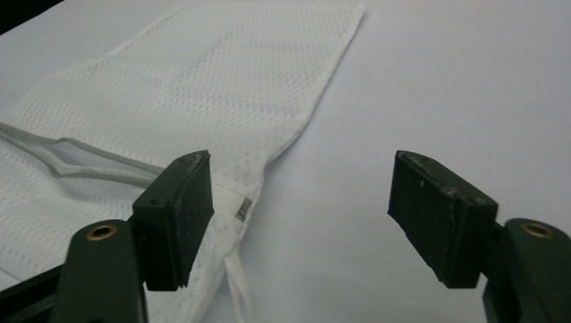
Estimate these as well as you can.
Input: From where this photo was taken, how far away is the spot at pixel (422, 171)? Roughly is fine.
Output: about 9 cm
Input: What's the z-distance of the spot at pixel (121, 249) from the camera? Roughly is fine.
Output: about 6 cm
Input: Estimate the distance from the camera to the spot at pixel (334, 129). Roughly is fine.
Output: about 21 cm
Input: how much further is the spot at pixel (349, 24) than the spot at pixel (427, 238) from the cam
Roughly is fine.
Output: about 23 cm
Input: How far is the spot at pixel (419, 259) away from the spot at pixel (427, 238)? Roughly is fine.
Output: about 7 cm
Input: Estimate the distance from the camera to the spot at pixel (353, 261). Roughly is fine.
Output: about 15 cm
